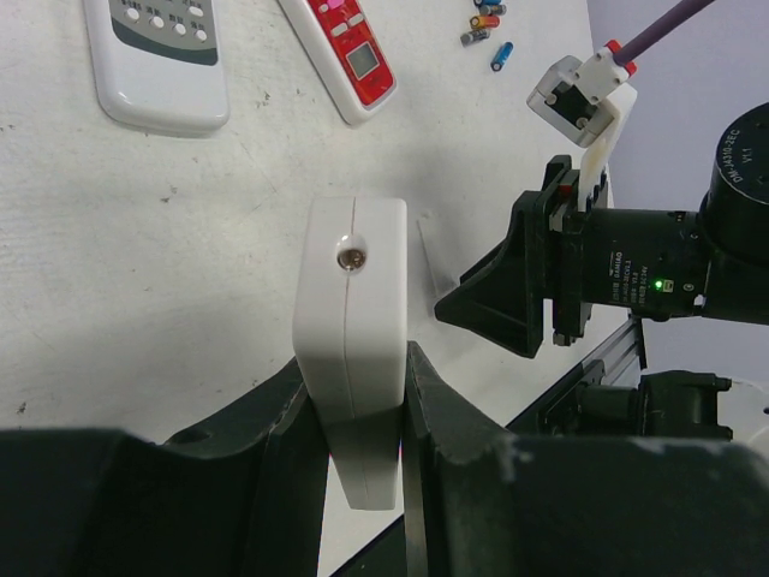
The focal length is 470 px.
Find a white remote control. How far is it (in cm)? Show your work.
Pixel: (156, 54)
Endpoints: (95, 74), (220, 56)
Size in the image = sqrt((220 - 95)**2 + (74 - 56)**2) = 126 px
Real size ~ 5.4 cm
Distance = focal length * real size / size in the image = 470 * 5.4 / 126 = 20.1 cm
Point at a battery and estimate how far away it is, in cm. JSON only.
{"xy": [506, 48], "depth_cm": 45.9}
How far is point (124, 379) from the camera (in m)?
0.19
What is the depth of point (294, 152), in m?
0.27
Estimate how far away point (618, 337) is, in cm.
69.4
